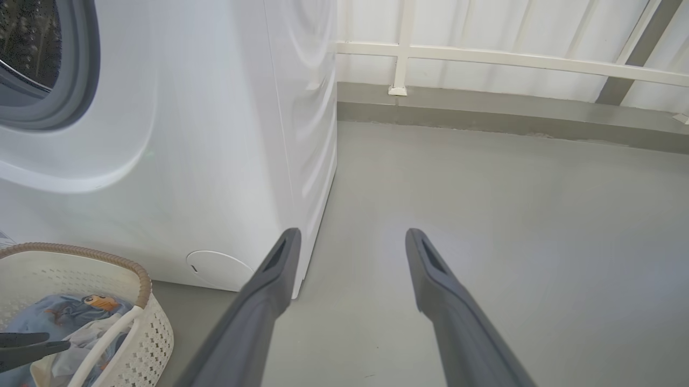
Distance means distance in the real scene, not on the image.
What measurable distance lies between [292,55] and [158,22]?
118 millimetres

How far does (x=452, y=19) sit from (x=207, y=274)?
104.4 cm

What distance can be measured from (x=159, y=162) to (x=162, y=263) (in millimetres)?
212

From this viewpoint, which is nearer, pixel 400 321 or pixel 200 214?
pixel 200 214

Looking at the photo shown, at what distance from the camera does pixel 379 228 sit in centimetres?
57.5

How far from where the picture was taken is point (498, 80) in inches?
41.90

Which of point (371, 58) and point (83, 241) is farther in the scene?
point (371, 58)

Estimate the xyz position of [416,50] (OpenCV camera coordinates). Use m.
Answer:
(0.253, -0.481, 0.898)

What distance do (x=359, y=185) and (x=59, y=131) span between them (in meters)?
0.550

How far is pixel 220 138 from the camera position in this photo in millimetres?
232

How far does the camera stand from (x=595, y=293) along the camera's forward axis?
1.483ft

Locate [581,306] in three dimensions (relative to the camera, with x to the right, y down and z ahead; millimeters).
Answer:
(407, 196, 433)

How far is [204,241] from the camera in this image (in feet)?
1.119

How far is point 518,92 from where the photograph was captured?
1078mm

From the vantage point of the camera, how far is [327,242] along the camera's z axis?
1.772ft

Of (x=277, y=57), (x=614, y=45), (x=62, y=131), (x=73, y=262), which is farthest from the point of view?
(x=614, y=45)

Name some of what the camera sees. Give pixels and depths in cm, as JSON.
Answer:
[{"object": "white railed wall", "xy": [484, 54], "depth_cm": 86.1}, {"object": "round service cap", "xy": [215, 269], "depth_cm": 38.3}, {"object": "washing machine", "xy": [215, 135], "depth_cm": 22.9}]

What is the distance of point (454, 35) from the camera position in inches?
36.21
